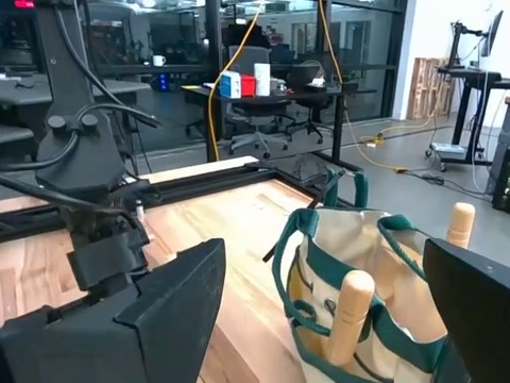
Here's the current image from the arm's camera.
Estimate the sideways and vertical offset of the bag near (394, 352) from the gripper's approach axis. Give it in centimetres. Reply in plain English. The in-plane displacement from the gripper axis to the bag near (394, 352) amounts to 4.3 centimeters right and 9.5 centimeters down.
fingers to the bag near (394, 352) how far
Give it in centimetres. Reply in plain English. The gap between the jaw tips and the bag near (394, 352) is about 11.6 centimeters.
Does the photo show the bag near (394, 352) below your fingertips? Yes.
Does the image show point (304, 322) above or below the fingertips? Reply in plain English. Point (304, 322) appears below the fingertips in the image.
